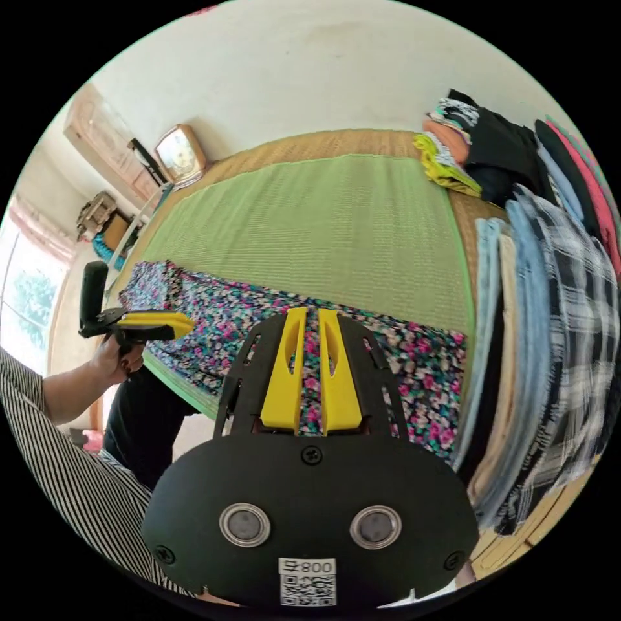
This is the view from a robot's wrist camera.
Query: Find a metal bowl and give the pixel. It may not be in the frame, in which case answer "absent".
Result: absent
Query: How far does the green mat near 323,220 lie from the point of view of this shot? Measure in metres. It may not be in the frame, in which case answer "absent".
Result: Roughly 0.358 m
Query: Is it the case that the point at 220,242 lies farther from the camera than the point at 173,226?
Result: Nope
Query: Work out how far the point at 213,235 is from the camera's viewpoint. Measure in metres.
Result: Roughly 0.458 m
